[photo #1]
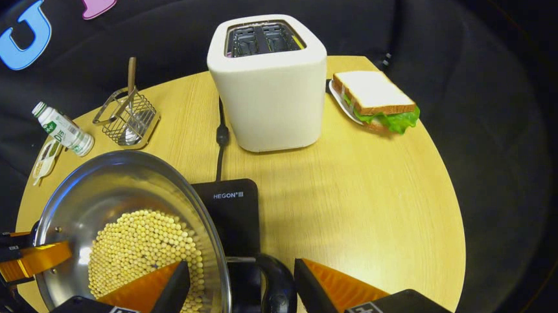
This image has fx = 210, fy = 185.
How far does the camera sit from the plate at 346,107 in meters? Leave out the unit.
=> 0.321
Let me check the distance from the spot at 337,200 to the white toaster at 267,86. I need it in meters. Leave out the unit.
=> 0.174
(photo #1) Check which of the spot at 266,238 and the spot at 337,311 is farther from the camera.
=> spot at 266,238
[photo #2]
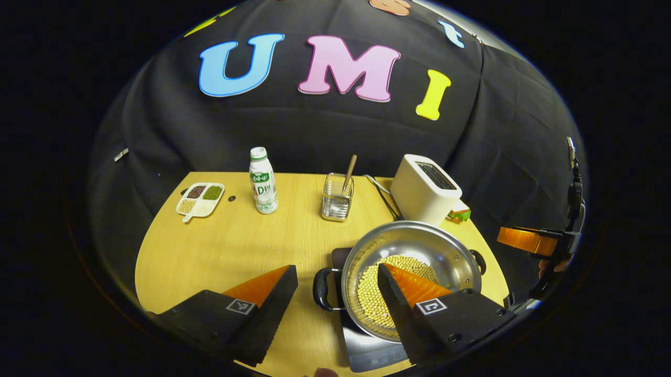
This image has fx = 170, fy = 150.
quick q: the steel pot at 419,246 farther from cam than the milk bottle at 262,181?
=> No
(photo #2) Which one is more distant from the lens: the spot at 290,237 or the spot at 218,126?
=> spot at 218,126
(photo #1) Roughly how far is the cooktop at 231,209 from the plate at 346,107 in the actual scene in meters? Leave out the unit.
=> 0.251
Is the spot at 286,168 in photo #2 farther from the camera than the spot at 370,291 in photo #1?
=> Yes
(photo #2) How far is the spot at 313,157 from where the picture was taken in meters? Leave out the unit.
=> 0.646
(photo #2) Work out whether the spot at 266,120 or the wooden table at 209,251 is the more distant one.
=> spot at 266,120
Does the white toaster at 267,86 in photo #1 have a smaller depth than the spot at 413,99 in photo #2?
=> Yes
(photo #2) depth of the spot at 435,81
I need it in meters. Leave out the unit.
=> 0.460
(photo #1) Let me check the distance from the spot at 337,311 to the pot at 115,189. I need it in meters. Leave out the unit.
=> 0.260
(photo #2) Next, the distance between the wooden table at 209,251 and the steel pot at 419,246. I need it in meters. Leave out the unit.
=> 0.492
